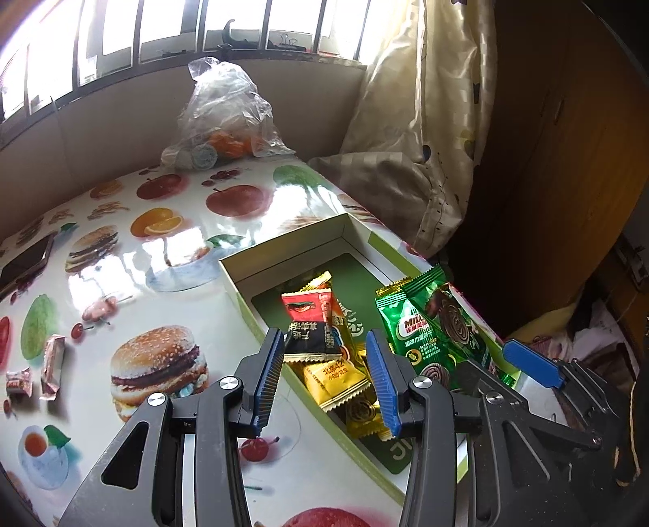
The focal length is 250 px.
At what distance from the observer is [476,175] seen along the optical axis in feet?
1.77

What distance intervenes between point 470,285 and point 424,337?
79.6cm

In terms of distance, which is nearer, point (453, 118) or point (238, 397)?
point (238, 397)

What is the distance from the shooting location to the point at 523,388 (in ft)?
0.55

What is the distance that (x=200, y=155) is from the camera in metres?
0.36

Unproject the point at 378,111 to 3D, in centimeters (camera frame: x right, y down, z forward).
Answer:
(14.8, -42.7, 55.3)

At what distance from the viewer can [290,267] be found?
0.795 feet

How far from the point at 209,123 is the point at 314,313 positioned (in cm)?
35.8

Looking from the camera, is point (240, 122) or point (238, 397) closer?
point (238, 397)

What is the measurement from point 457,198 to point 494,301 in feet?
1.55

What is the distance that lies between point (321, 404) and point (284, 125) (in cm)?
59.5

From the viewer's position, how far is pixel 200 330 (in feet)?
0.61

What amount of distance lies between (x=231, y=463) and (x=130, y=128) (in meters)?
0.56

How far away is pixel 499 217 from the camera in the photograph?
681 mm

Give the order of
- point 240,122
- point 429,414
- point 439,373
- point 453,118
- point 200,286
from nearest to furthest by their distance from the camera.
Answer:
point 429,414, point 439,373, point 200,286, point 240,122, point 453,118

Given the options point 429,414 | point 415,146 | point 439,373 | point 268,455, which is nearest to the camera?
point 429,414

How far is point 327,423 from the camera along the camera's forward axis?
133 mm

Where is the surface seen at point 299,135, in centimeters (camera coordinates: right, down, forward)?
(-5.8, -34.7, 56.4)

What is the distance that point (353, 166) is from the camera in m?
0.56

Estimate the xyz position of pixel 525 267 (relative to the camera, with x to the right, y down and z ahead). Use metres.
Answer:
(0.665, -0.015, 0.619)

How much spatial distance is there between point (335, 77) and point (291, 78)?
0.13m

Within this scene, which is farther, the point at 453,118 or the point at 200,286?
the point at 453,118

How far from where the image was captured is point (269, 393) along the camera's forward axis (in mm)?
83
